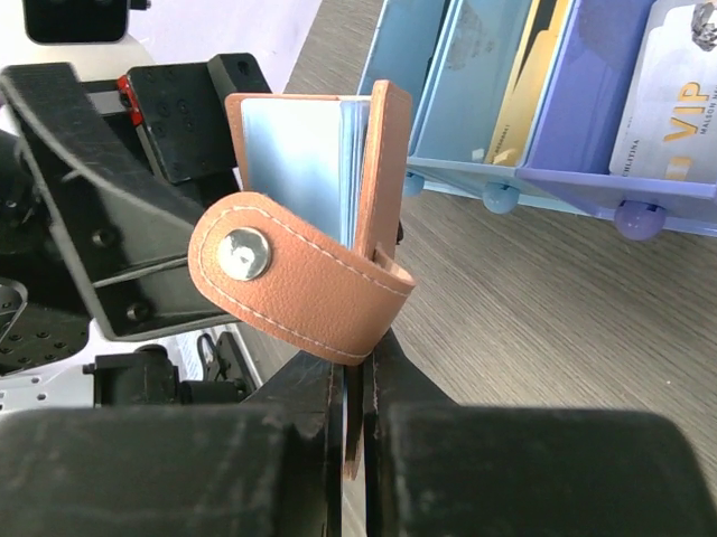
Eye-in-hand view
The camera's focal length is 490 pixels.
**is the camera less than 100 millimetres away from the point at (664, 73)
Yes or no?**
no

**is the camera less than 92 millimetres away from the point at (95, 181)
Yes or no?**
no

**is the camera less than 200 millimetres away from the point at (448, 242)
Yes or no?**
no

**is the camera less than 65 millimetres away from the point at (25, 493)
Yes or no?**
yes

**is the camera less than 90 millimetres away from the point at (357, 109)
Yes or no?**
no

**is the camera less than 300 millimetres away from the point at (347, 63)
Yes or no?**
no

